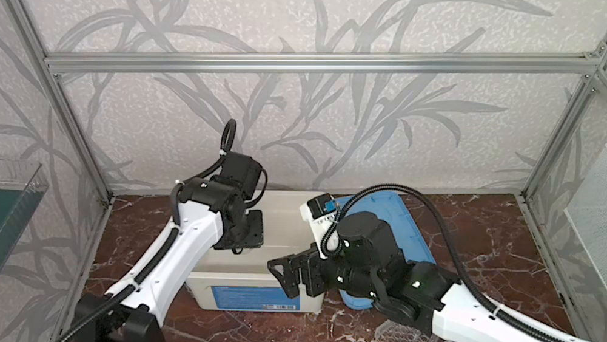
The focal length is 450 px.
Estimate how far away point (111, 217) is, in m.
1.192
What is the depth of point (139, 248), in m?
1.123
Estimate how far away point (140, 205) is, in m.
1.221
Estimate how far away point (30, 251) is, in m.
0.957
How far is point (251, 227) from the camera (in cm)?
81.2
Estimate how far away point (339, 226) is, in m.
0.598
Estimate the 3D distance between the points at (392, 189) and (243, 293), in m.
0.431
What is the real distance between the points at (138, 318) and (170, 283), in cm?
6.9
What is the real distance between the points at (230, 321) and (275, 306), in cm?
11.1
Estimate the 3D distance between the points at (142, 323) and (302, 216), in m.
0.297
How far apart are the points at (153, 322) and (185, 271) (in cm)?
10.3
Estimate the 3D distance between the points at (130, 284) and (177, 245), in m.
0.081
